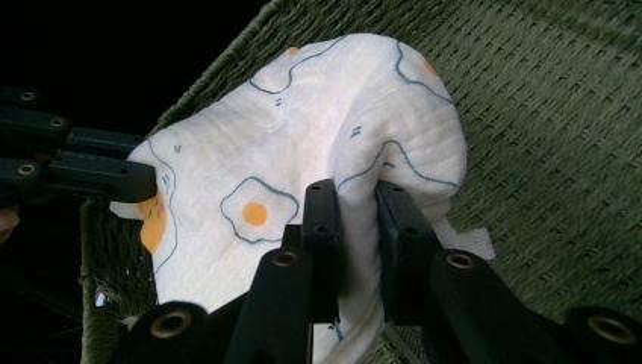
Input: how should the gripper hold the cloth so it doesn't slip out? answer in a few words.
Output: pinch a thick fold firmly
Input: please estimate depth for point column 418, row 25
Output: About 28.4 centimetres.
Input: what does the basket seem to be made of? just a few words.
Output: woven wicker-like strands
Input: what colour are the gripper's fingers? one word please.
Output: black
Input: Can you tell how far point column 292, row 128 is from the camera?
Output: About 12.7 centimetres.
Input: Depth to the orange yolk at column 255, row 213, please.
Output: About 11.4 centimetres.
